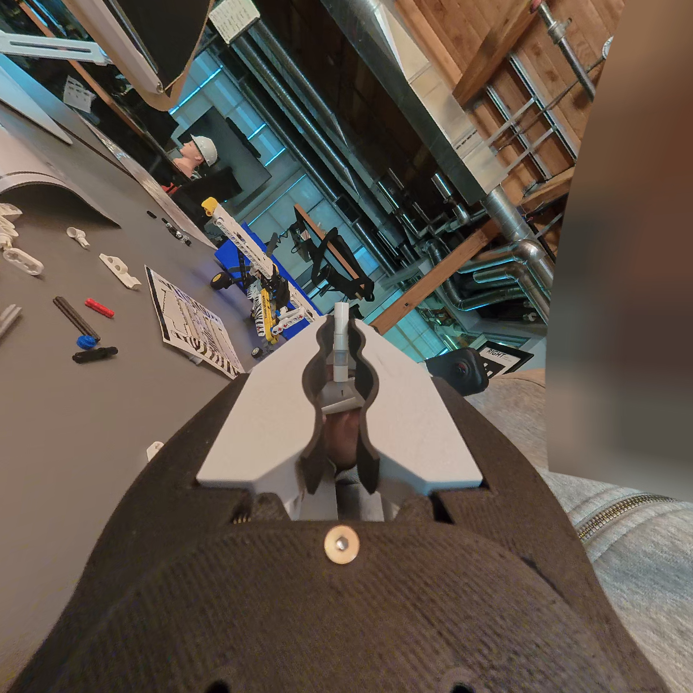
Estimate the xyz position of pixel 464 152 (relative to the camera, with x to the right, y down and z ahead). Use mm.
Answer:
(1030, -1696, 2541)

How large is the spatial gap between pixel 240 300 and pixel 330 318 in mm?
499

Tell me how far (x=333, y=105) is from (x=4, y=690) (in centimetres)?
589.2

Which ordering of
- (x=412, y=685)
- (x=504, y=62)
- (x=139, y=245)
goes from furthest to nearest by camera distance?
(x=504, y=62)
(x=139, y=245)
(x=412, y=685)

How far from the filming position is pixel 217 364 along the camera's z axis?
0.263 meters

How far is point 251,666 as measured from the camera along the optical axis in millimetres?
38

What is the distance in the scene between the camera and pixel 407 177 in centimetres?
428.4

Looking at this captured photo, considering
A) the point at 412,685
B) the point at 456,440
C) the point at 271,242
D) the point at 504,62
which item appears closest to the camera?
the point at 412,685

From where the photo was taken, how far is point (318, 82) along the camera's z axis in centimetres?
445.4

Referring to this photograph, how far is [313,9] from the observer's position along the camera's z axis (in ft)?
11.359

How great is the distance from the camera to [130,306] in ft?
0.727

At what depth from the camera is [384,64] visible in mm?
2469

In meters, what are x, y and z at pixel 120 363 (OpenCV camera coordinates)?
(-0.130, 0.010, 0.167)

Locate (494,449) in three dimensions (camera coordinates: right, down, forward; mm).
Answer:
(36, 25, 71)

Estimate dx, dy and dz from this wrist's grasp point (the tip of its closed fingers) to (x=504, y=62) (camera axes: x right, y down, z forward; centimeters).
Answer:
(138.7, -248.4, 240.6)

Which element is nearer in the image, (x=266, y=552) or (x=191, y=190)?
(x=266, y=552)

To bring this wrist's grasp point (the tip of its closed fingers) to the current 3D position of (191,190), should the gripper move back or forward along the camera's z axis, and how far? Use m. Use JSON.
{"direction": "forward", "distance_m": 2.011}

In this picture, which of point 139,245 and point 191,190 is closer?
point 139,245

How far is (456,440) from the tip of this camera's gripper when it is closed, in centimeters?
9.2

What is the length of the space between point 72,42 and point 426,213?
4781mm

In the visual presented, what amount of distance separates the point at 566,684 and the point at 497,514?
2.4cm

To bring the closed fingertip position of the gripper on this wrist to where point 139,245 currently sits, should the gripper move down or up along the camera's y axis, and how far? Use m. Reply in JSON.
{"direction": "up", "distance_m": 0.101}

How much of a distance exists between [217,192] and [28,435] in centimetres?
272.3

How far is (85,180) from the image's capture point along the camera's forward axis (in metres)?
0.341

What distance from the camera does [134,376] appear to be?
0.554 feet

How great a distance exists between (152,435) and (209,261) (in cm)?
54.7
